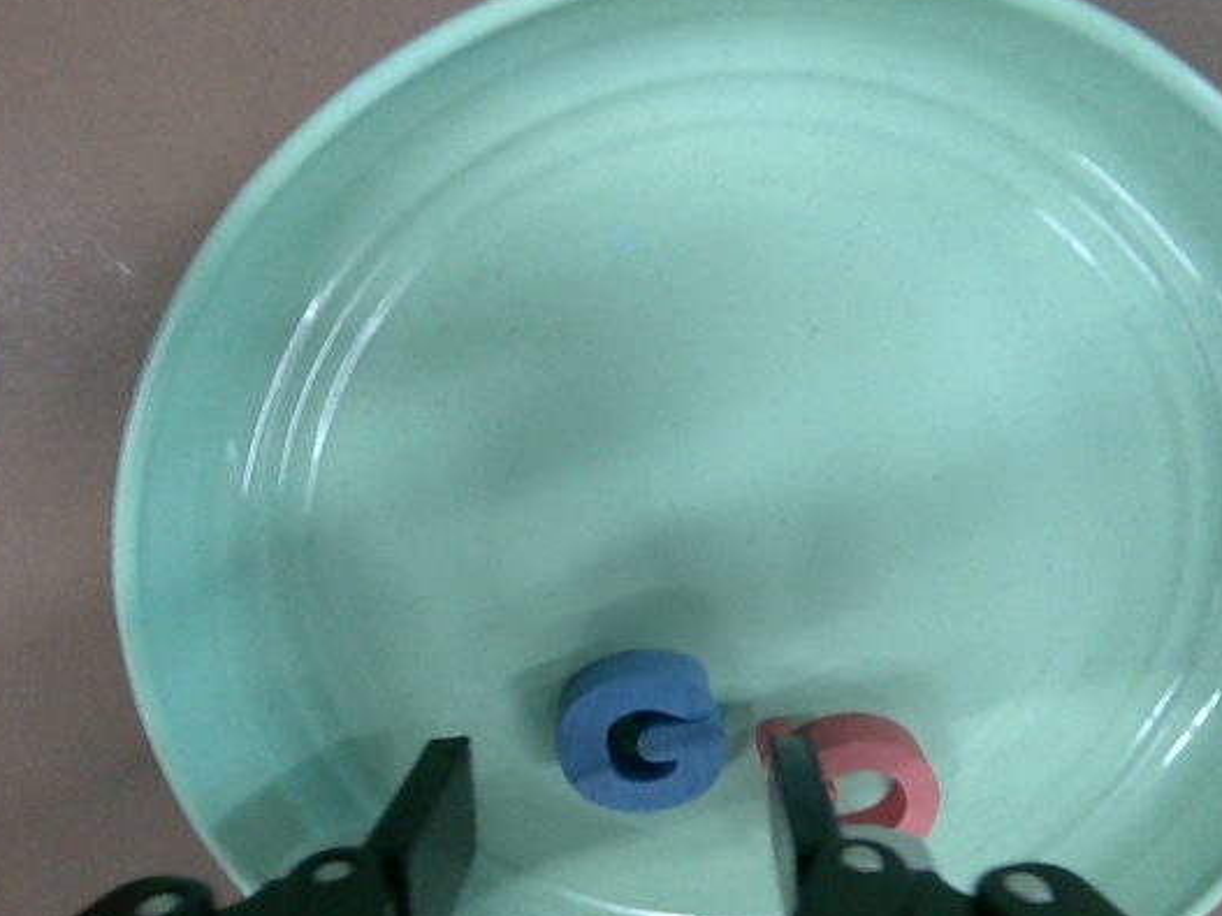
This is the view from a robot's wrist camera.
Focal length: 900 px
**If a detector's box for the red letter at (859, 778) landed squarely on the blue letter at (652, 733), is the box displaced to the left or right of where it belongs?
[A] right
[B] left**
B

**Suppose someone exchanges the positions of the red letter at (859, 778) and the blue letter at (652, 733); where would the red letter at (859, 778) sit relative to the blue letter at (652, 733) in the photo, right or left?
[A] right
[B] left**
B

